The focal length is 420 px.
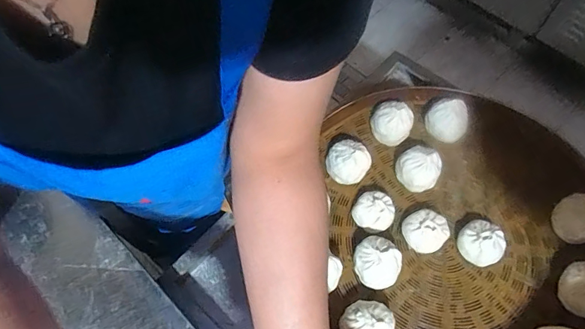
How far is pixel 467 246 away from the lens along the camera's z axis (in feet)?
1.844

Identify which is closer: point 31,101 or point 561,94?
point 31,101

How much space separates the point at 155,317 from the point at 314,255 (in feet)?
0.979

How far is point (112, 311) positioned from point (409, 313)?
38.5cm

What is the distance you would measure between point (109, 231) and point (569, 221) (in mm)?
643

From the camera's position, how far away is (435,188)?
63.8 cm

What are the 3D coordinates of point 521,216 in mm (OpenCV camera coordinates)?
(335, 77, 608)

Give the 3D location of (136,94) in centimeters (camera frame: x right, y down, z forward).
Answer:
(-9.0, -4.1, 24.2)

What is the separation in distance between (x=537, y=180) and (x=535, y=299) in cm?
18.8

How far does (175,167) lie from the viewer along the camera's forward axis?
28.1 cm

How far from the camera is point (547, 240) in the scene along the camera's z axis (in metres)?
0.590

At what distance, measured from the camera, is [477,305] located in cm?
55.3

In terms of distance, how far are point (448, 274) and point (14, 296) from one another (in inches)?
19.67

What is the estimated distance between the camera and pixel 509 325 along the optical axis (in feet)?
1.764

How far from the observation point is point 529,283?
1.855 ft

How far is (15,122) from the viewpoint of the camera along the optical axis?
225mm

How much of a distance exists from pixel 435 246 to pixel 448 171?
0.136 meters

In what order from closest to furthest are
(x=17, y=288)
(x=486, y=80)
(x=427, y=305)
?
(x=17, y=288), (x=427, y=305), (x=486, y=80)

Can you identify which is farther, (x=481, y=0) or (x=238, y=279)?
(x=481, y=0)

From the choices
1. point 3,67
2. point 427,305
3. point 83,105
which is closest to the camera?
point 3,67

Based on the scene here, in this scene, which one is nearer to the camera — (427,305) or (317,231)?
(317,231)

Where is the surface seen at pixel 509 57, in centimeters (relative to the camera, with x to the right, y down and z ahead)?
(86.4, -42.5, 165.5)

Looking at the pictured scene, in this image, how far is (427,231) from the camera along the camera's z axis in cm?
56.8
